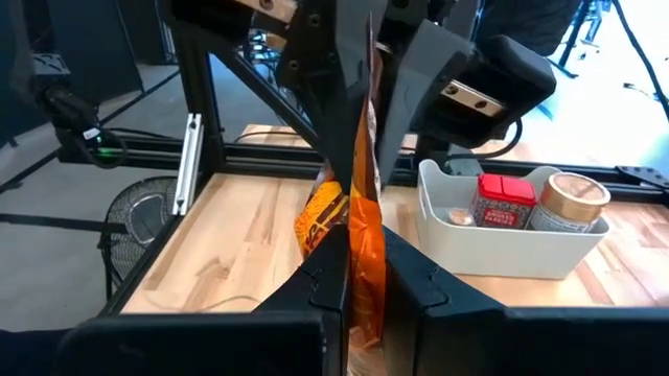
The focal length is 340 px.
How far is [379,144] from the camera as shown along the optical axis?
12.1 centimetres

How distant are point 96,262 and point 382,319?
67.37 inches

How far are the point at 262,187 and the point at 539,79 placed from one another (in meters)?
0.44

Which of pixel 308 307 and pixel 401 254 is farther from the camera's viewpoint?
pixel 401 254

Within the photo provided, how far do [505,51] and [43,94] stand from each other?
60.7 centimetres

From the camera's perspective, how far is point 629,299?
0.38 m

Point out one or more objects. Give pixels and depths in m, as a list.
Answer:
- white bin [502, 235]: 0.357 m

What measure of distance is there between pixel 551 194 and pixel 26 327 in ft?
5.33

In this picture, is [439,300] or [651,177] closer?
[439,300]

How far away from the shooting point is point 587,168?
57.1cm

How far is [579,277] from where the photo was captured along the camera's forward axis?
16.04 inches

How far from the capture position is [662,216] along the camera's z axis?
50.3 centimetres

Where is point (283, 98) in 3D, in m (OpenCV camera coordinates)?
(-0.071, -0.125, 0.492)

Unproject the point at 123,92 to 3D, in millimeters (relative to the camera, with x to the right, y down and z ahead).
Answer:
(-1787, -795, 2883)

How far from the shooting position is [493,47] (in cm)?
16.2

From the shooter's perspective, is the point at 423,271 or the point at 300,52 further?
the point at 300,52

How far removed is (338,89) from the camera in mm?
127

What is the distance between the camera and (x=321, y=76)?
0.15 m
